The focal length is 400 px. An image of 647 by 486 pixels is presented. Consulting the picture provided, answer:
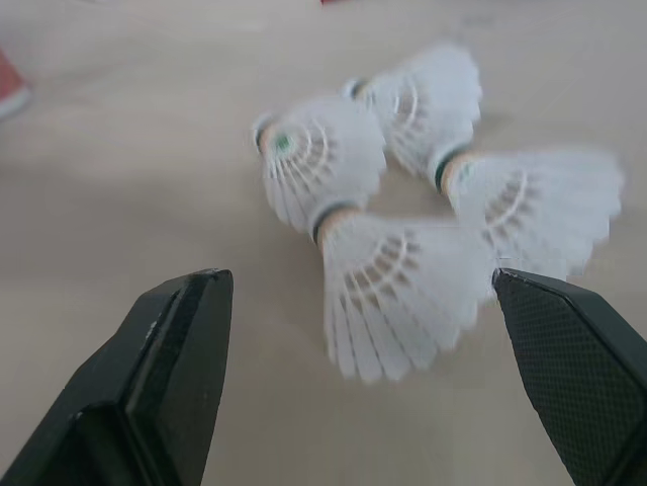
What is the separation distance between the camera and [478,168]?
0.574 feet

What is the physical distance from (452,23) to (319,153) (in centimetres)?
23.1

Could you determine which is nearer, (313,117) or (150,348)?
(150,348)

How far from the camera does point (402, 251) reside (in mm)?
154

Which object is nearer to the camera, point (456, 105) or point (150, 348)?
point (150, 348)

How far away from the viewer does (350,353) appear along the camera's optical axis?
0.457 ft

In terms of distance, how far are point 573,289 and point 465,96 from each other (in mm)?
163

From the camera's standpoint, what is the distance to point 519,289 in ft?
0.30

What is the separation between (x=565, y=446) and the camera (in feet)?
0.24

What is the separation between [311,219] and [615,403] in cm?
13.8

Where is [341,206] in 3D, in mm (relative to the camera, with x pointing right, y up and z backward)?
(8, 17, -185)

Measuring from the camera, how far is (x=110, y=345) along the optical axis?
6.2 cm

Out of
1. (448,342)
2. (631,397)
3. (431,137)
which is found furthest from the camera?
(431,137)

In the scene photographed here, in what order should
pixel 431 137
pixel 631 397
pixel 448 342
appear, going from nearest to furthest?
1. pixel 631 397
2. pixel 448 342
3. pixel 431 137

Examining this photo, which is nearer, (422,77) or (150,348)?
(150,348)

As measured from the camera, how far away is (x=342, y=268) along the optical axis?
0.15 metres

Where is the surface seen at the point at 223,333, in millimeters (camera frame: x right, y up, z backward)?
(-23, -21, -91)

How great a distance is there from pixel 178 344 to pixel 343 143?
154 mm

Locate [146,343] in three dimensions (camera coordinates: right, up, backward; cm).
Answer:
(-2.8, -1.6, -6.2)

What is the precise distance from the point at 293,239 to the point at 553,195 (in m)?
0.12

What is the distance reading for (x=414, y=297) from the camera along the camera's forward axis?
0.14 m

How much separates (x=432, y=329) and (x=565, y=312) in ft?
0.23

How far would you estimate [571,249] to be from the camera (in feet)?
0.51
